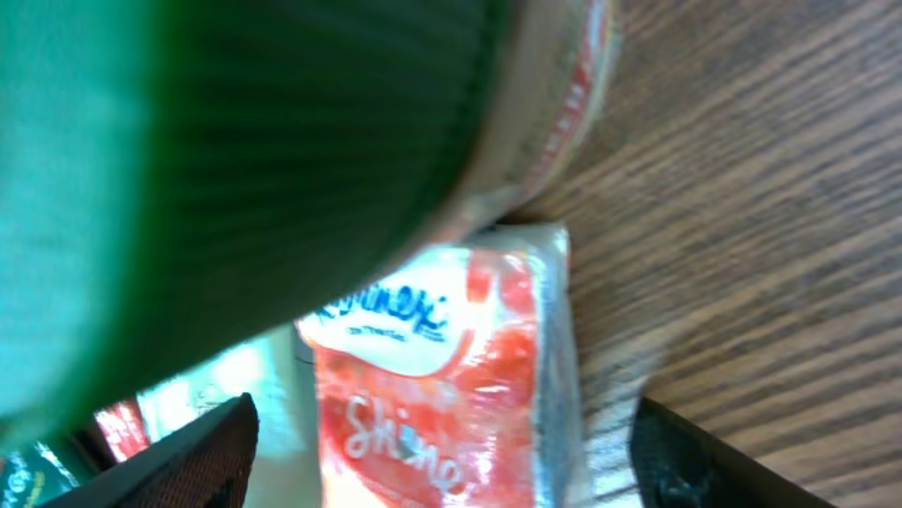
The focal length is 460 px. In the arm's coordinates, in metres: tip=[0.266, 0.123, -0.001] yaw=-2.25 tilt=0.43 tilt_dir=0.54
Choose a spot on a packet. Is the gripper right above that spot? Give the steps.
Packet: pixel (448, 388)
Going straight down, the gripper lands at: (445, 420)
Offset right in the picture: about 0.004 m
Offset up in the picture: about 0.013 m
Picture right, in the arm's axes = (cos(yaw), sin(yaw)) = (cos(-2.25), sin(-2.25)) = (-0.628, -0.778)
Picture up, in the arm's axes = (-sin(yaw), cos(yaw)) = (0.778, -0.628)
Move = offset right * picture right + offset up * picture up = 0.004 * (-0.628, -0.778) + 0.013 * (0.778, -0.628) = (0.008, -0.011) m
Target = tip + move = (0.266, 0.123) + (0.008, -0.011) = (0.274, 0.112) m
Distance to move = sqrt(0.008^2 + (-0.011)^2) = 0.014 m
Lined up (within 0.02 m)? 0.014 < 0.02, so yes
